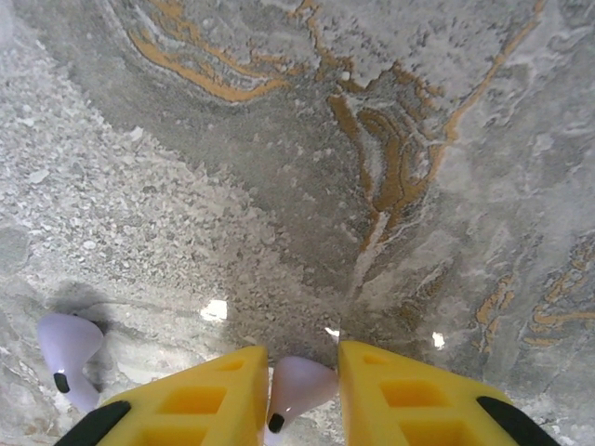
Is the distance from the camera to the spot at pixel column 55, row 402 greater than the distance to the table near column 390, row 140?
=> yes
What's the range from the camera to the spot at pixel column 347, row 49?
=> 7 cm
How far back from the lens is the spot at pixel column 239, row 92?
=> 8 cm
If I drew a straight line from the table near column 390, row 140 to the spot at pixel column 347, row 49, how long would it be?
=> 2 cm
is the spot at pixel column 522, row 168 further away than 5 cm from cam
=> yes
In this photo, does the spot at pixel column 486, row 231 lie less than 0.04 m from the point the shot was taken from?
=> no
